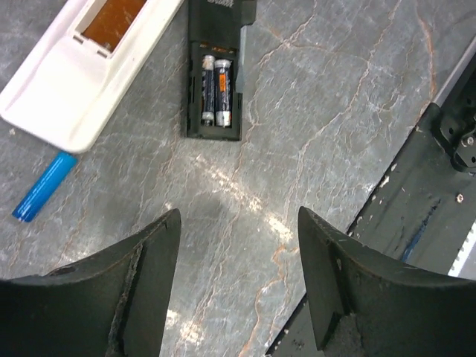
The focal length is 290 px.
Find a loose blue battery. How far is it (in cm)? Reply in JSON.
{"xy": [43, 186], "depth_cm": 15.9}
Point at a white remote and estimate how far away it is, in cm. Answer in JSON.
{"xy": [71, 82], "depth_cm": 15.4}
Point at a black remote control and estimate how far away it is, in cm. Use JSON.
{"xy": [214, 123], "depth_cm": 19.2}
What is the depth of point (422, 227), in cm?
26.3
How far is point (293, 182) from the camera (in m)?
0.222
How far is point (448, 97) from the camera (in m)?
0.282
